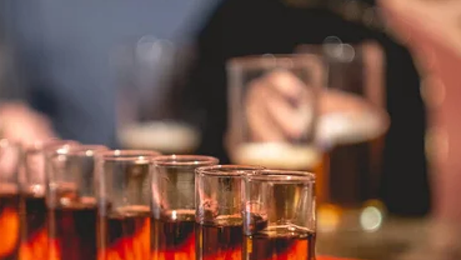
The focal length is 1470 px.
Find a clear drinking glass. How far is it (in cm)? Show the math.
Location: (351, 135)
Edge pixels: (351, 45), (351, 228)
Span in the image = 228 − 45 = 183 px
Actual span ≈ 13.3 cm
Distance = focal length × actual span ÷ span in the image = 1470 × 13.3 ÷ 183 = 106.8 cm
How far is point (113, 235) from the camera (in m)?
0.69
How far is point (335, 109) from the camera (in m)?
1.07
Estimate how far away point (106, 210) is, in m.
0.69
